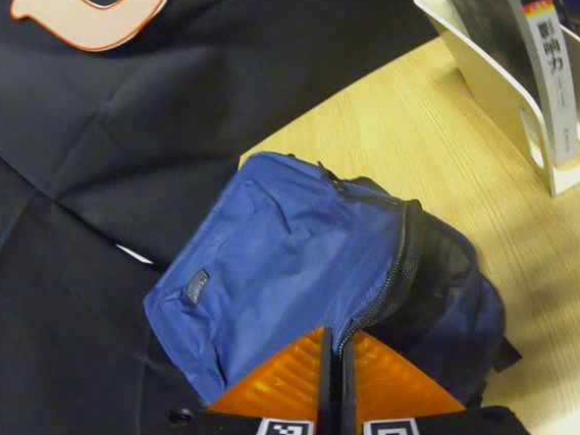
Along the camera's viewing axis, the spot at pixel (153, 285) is 29.2in out.
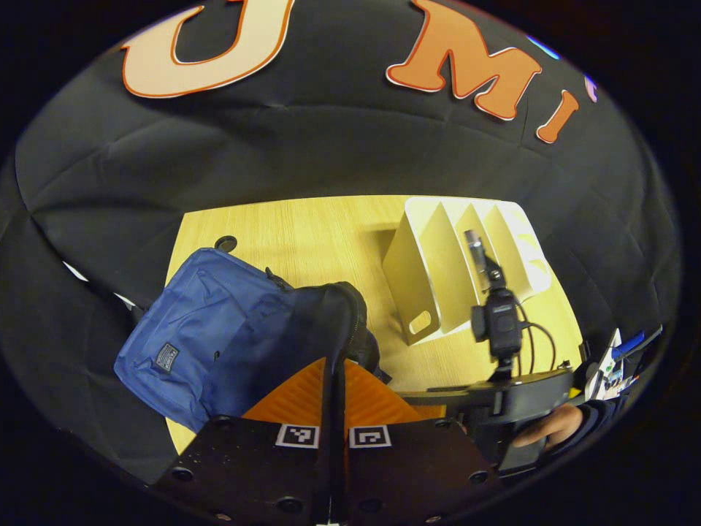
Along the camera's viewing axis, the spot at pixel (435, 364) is 15.9in out.
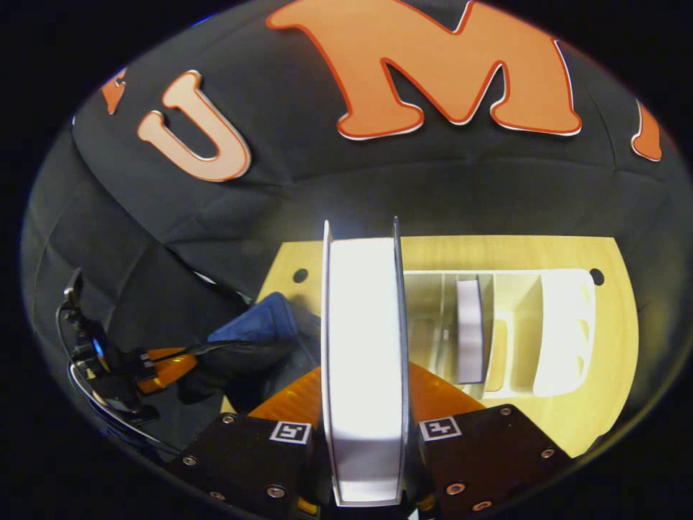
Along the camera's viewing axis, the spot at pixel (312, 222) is 23.4in out.
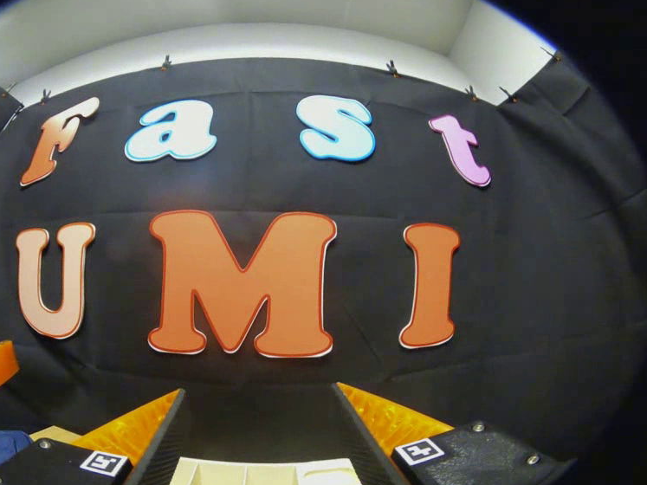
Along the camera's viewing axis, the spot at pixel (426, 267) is 24.7in out.
